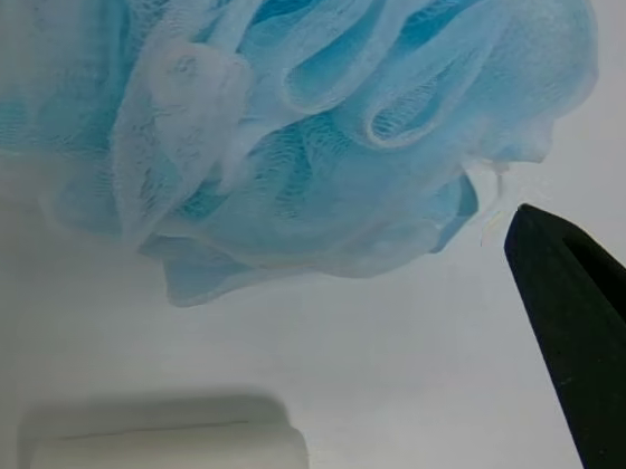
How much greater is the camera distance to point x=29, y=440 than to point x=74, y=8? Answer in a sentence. My estimate is 93 mm.
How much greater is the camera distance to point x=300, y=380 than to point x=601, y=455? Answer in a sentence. My estimate is 149 mm.
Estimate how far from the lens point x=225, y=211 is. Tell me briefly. Close to 149 mm.
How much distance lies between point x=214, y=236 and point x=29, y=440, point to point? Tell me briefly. approx 131 mm
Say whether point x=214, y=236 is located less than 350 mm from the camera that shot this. Yes
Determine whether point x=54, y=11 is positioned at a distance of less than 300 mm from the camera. Yes
